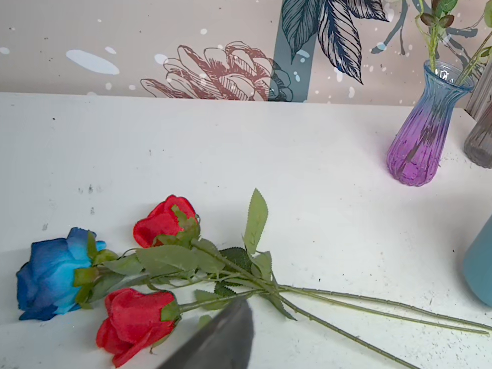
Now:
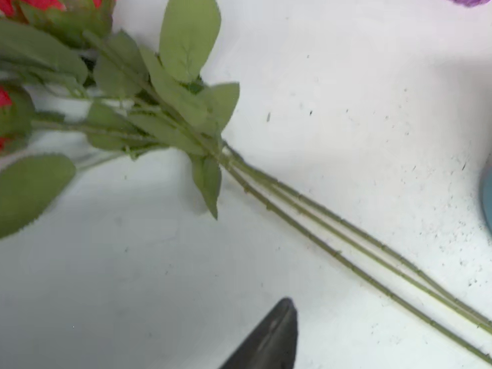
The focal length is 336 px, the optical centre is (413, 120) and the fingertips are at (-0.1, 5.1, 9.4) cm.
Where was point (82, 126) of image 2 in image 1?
[201, 301]
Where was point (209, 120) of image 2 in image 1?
[264, 272]
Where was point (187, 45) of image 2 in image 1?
[254, 232]
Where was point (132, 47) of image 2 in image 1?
[209, 243]
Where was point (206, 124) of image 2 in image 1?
[264, 274]
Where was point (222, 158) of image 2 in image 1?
[276, 291]
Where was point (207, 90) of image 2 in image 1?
[258, 256]
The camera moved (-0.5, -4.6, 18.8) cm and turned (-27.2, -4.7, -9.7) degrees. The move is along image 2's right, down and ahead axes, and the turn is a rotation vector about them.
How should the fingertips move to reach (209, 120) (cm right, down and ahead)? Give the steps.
In image 1: (264, 272)
Lens distortion: small
Corrected for the turn = (264, 272) rotated by (27.2, 4.7, 9.7) degrees = (297, 80)
Parallax in x = 297 - 209 = 88 px
Pixels from centre = 297 - 413 = -116 px
Depth = (focal length · move right - pixels from centre · move ahead) / parallax = (336 · (-0.5) - (-116) · 18.8) / 88 = (-168 - (-2180.8)) / 88 = 2012.8 / 88 = 22.9 cm
Right of the camera = (x - centre x) · depth / focal length = (209 - 413) · 22.9 / 336 = -13.9 cm
Down from the camera = (y - centre y) · depth / focal length = (120 - 120) · 22.9 / 336 = 0.0 cm
From the fingertips = (right, down, depth) - fingertips = (-13.9, 0.0, 22.9) - (-0.1, 5.1, 9.4) = (-13.8, -5.1, 13.5) cm
Between the fingers? no
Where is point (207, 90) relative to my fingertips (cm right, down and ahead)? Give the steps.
In image 1: (258, 256)
Lens distortion: small
Corrected for the turn = (258, 256) rotated by (27.2, 4.7, 9.7) degrees = (292, 66)
Parallax in x = 292 - 207 = 85 px
Pixels from centre = 292 - 413 = -121 px
Depth = (focal length · move right - pixels from centre · move ahead) / parallax = (336 · (-0.5) - (-121) · 18.8) / 85 = (-168 - (-2274.8)) / 85 = 2106.8 / 85 = 24.8 cm
Right of the camera = (x - centre x) · depth / focal length = (207 - 413) · 24.8 / 336 = -15.2 cm
Down from the camera = (y - centre y) · depth / focal length = (90 - 120) · 24.8 / 336 = -2.2 cm
From the fingertips = (right, down, depth) - fingertips = (-15.2, -2.2, 24.8) - (-0.1, 5.1, 9.4) = (-15.1, -7.3, 15.4) cm
Between the fingers? no
